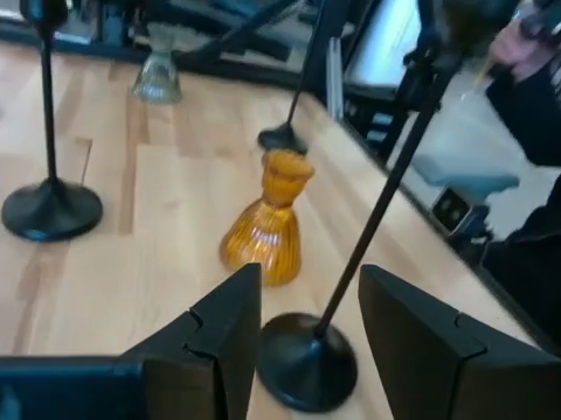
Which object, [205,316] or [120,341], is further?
[120,341]

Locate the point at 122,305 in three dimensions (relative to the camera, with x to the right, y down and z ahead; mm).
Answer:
(-91, 55, 216)

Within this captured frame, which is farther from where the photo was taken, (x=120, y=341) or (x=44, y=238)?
(x=44, y=238)

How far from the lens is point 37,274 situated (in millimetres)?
216

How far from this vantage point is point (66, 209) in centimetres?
25.5

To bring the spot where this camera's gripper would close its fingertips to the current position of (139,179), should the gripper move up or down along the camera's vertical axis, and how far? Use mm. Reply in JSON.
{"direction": "up", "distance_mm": 45}

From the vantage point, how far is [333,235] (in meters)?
0.323

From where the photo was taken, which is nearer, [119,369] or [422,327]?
[119,369]

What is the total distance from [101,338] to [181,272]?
63mm

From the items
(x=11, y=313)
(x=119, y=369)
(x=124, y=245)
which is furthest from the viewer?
(x=124, y=245)

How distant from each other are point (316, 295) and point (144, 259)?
11.9 centimetres

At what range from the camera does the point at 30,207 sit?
24.8 cm

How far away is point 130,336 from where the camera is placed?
7.97 inches

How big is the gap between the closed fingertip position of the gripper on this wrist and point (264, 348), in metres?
0.126

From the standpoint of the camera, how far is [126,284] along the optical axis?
22.7 cm

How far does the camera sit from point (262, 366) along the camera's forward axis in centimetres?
20.9

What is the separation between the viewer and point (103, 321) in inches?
8.09

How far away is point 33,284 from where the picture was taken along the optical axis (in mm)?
211

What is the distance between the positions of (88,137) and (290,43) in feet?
1.539

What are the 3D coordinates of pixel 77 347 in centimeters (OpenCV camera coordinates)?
(-10.4, 7.0, 19.1)

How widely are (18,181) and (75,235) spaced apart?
0.069 metres

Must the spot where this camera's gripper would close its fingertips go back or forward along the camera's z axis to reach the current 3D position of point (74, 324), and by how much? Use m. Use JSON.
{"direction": "forward", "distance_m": 0.090}

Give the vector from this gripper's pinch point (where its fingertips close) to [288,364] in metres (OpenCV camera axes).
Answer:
(-0.005, 0.068, 0.105)

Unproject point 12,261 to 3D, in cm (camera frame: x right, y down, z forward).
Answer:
(-15.7, 3.0, 21.8)

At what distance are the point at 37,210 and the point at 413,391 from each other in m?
0.257

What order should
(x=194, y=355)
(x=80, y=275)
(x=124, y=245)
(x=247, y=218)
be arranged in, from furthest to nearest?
(x=247, y=218), (x=124, y=245), (x=80, y=275), (x=194, y=355)
